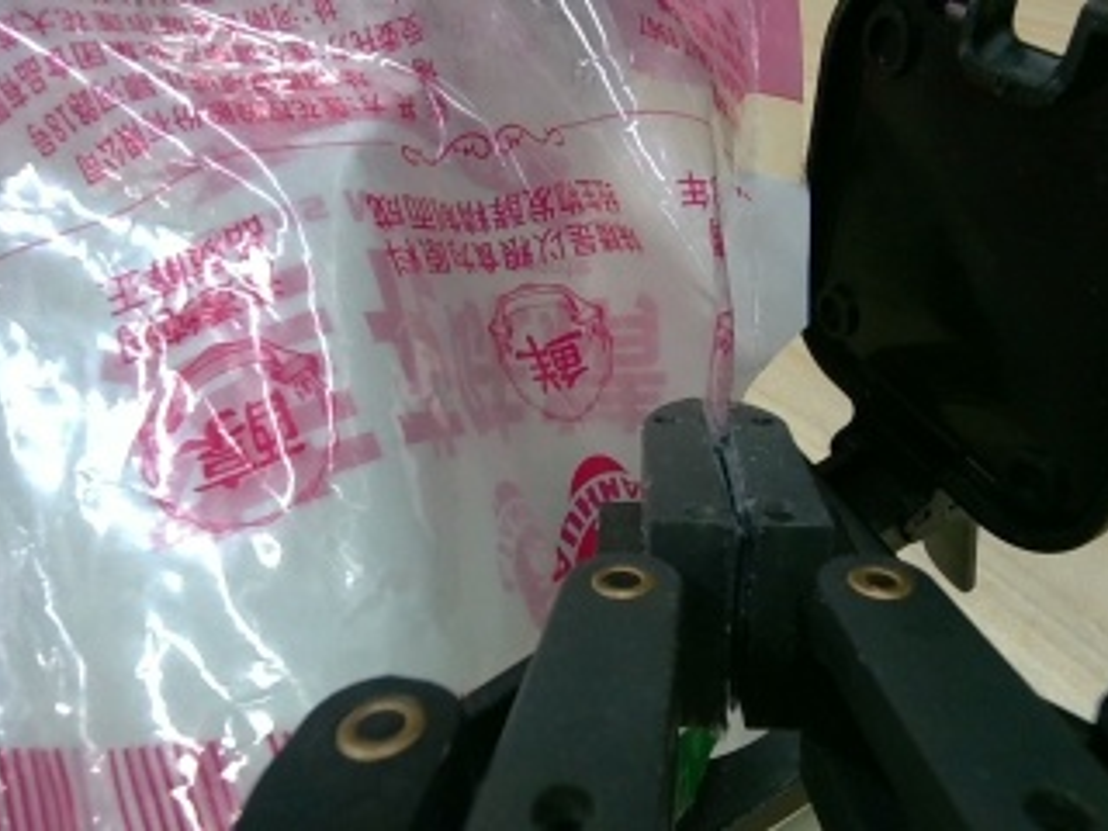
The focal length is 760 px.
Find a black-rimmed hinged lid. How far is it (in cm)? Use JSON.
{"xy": [1064, 199], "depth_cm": 9.2}
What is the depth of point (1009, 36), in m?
0.094
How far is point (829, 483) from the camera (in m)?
0.144
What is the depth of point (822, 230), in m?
0.140
